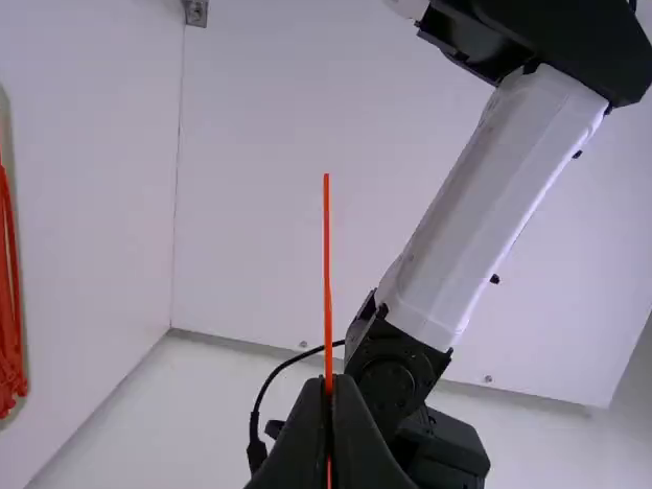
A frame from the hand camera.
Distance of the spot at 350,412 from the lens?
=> It's about 7.3 centimeters away.
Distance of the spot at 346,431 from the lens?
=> It's about 6.7 centimeters away.
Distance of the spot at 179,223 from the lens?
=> It's about 83.8 centimeters away.
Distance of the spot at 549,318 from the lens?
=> It's about 84.2 centimeters away.
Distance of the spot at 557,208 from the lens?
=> It's about 77.2 centimeters away.
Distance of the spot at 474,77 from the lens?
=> It's about 71.3 centimeters away.
